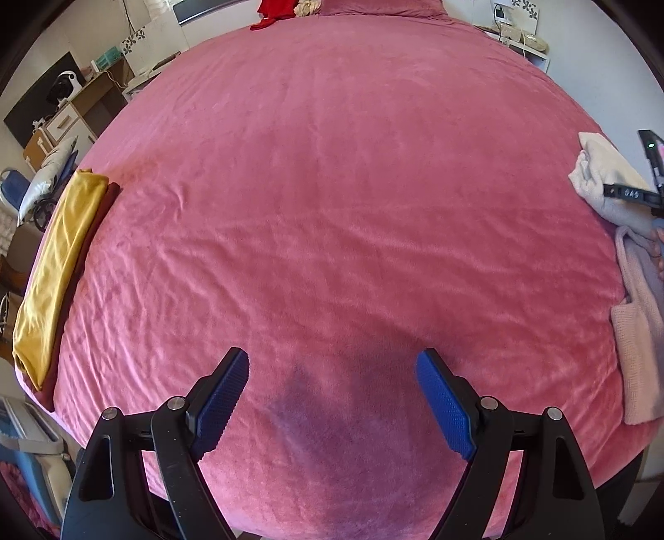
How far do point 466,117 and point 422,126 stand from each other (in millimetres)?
92

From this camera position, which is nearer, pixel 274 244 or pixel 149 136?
pixel 274 244

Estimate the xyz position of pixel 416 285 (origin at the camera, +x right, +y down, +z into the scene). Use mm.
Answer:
(74, 5, 214)

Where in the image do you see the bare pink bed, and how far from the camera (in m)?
(332, 187), 0.263 m

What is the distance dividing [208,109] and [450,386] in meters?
0.564

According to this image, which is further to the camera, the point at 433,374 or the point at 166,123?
the point at 166,123

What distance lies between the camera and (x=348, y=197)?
256 mm

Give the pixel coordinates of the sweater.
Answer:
(598, 182)

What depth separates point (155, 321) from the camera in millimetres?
229

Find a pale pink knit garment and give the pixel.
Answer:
(639, 332)

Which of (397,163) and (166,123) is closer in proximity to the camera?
(397,163)

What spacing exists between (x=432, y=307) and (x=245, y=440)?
198 mm

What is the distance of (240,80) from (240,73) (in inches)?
2.53

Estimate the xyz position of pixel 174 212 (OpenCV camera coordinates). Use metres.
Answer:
(-0.203, -0.088, 0.280)

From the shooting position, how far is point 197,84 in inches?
18.80

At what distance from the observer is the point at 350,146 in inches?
11.19

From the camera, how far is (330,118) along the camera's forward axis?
312 millimetres

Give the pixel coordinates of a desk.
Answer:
(79, 108)

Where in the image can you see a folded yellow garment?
[57, 266]

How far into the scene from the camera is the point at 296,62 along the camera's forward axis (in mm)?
427

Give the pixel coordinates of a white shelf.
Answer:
(537,58)

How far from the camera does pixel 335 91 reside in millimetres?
344

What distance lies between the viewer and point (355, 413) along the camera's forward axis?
0.591ft
